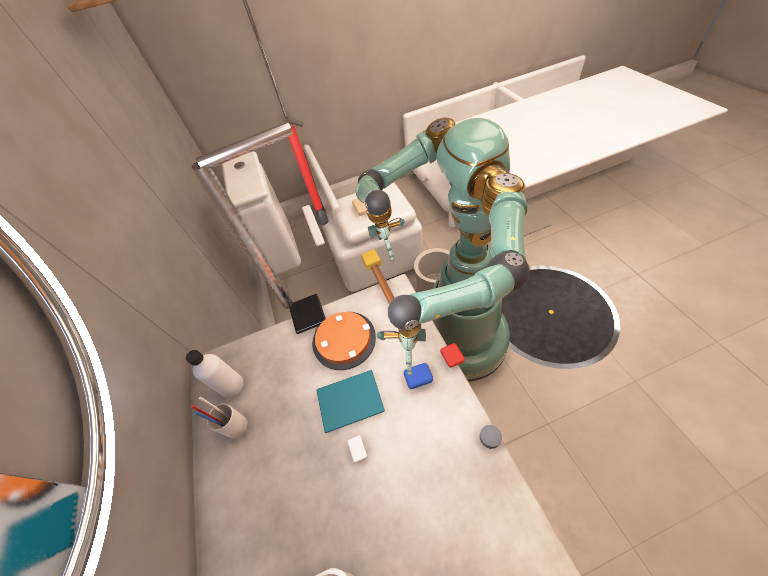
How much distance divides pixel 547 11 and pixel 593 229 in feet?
5.17

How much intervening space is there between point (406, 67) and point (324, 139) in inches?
29.04

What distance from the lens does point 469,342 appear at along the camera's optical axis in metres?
1.55

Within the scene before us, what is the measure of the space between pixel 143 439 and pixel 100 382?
0.18 m

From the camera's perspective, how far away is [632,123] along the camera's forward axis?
2.02 meters

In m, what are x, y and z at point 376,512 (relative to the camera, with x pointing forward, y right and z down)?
(0.741, -0.016, 0.490)

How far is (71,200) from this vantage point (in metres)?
0.79

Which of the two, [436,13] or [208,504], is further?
[436,13]

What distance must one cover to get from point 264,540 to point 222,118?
2253 millimetres

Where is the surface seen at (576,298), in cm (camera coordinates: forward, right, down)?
(198.1, 112.4, 6.1)

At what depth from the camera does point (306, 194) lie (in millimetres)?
2720

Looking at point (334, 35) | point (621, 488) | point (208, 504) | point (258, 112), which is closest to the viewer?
point (208, 504)

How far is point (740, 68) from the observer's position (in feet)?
9.93

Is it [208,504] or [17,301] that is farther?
[208,504]

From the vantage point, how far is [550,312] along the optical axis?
6.394 feet

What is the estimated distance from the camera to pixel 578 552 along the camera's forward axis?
1.32 m

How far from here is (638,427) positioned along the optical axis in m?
1.54

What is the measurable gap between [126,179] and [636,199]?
2.92m

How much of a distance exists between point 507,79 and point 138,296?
2.90 metres

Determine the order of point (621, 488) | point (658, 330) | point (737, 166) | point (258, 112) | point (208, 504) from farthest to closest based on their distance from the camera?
point (737, 166)
point (258, 112)
point (658, 330)
point (621, 488)
point (208, 504)

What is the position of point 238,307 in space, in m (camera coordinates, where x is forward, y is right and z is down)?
(1.714, -0.735, 0.099)

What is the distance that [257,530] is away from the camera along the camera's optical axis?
2.459ft

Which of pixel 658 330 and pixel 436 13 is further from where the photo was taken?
pixel 436 13
